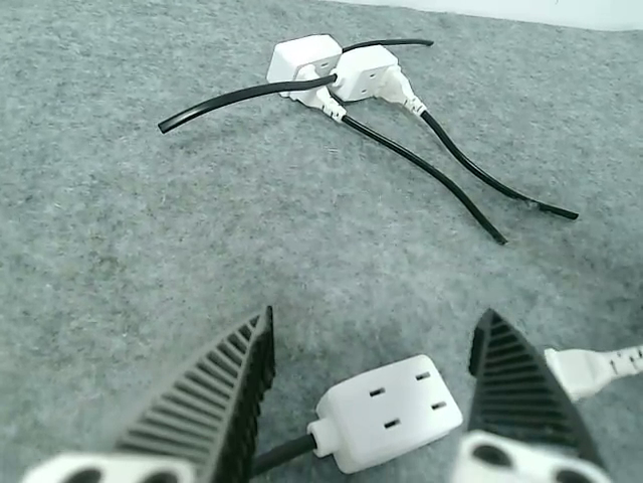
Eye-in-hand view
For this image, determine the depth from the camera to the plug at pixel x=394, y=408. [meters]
The plug at pixel x=394, y=408 sits 0.168 meters from the camera.
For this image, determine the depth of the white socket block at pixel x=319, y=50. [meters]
The white socket block at pixel x=319, y=50 sits 0.300 meters from the camera.
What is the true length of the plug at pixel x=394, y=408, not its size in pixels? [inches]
The longest side of the plug at pixel x=394, y=408 is approximately 2.2 inches.
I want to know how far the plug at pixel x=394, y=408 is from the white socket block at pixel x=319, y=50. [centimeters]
The vector from the plug at pixel x=394, y=408 to the white socket block at pixel x=319, y=50 has a length of 23.1 centimeters.
